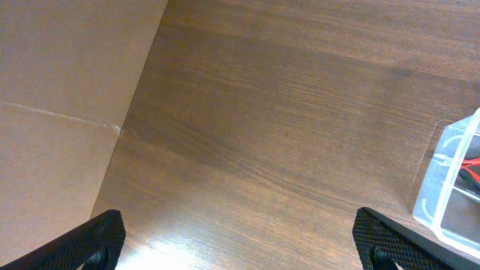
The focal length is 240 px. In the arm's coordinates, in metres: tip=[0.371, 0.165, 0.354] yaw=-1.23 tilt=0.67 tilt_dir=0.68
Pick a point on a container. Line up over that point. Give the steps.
Container: at (439, 201)
Where the gripper would land: (290, 186)
Gap right in the image ≈ 0.192 m
Gap up in the image ≈ -0.012 m
Image right, in the arm's axes = (cos(yaw), sin(yaw)) = (cos(-1.23), sin(-1.23)) = (0.334, -0.942)
Image up, in the arm's axes = (-sin(yaw), cos(yaw)) = (0.942, 0.334)
Move = gap right × image right + gap up × image up = 0.192 × (0.334, -0.942) + (-0.012) × (0.942, 0.334) = (0.053, -0.185) m
Target = tip + move = (0.371, 0.165) + (0.053, -0.185) = (0.424, -0.020) m
Length of the move = √(0.053² + (-0.185)²) = 0.192 m
Already lined up (within 0.02 m)? 0.192 ≥ 0.02, so no
